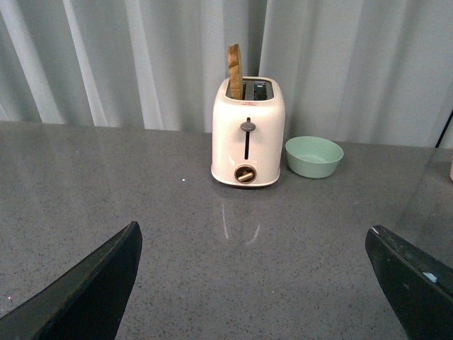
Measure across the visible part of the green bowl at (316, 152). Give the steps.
Physical span ≈ 11.3 cm
Edge pixels: (287, 157), (342, 157)
Span in the image = 342 - 287 = 55 px
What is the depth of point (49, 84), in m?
0.73
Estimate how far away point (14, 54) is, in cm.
72.3
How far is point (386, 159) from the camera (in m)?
0.67
